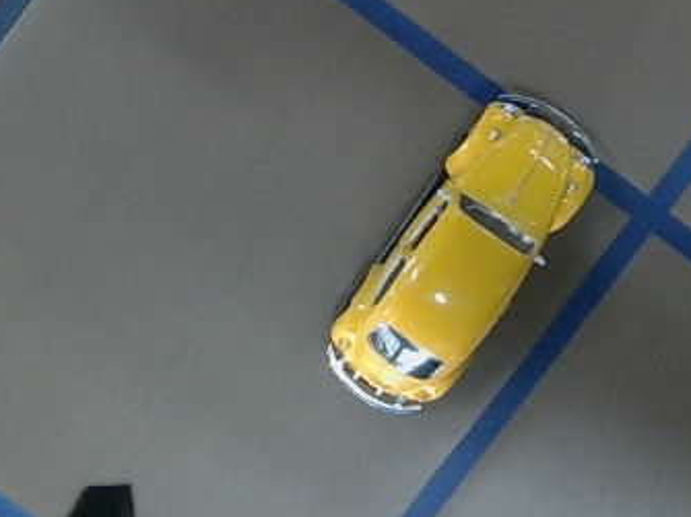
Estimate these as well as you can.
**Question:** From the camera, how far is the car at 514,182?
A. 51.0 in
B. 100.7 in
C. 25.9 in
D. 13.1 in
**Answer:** D

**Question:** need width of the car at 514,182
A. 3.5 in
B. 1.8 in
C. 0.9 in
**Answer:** B

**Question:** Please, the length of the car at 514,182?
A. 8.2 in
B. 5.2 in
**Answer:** B

